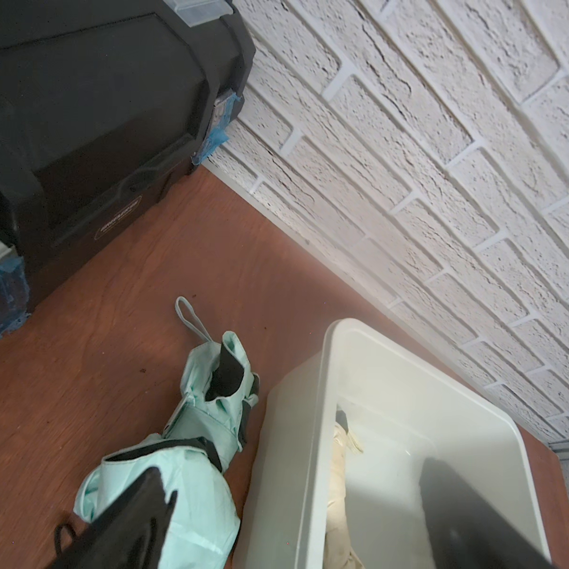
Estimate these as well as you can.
Figure out whether the mint umbrella located at (196, 483) lies left or right of the hand.
I'd say left.
Approach-axis distance from fingertips to the mint umbrella located at (196, 483), please. In cm, please.
About 7.6 cm, forward only.
